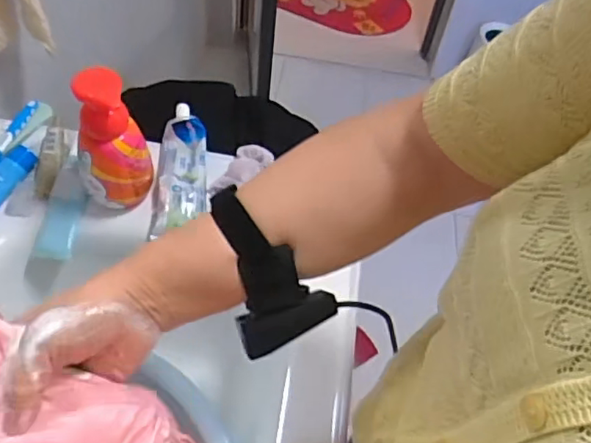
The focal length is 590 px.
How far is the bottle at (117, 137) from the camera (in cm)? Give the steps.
Edge pixels: (102, 66), (122, 209)
Physical span: about 14.4 cm
Span in the image = sqrt((122 - 102)^2 + (209 - 66)^2) = 144 px
Distance = focal length * physical span / span in the image = 590 * 14.4 / 144 = 59.0 cm
